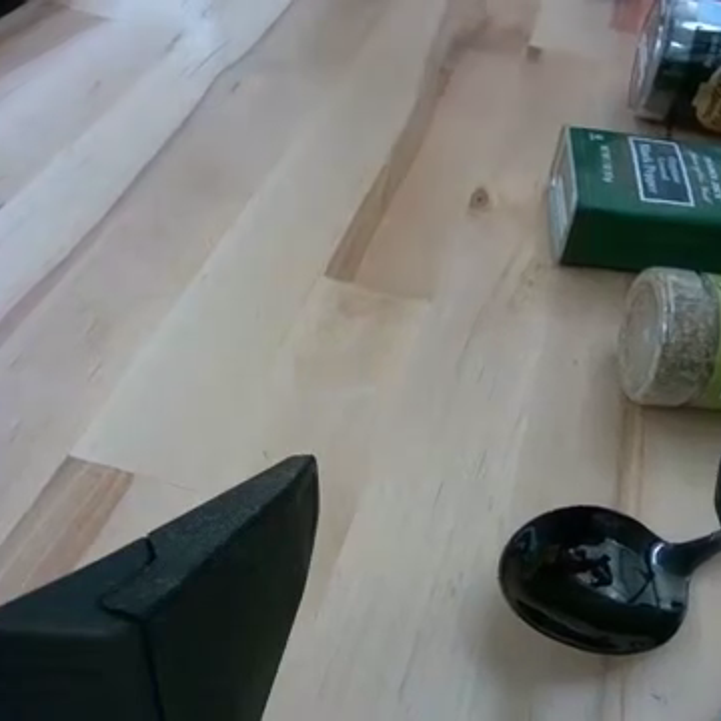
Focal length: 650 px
Question: Suppose the image is cut in two down the middle and only the right piece is saved. Is the part of the green box at (657,201) in the saved piece?
[A] yes
[B] no
Answer: A

Question: Does the green box at (657,201) appear somewhere other than right of the photo's centre?
[A] no
[B] yes
Answer: A

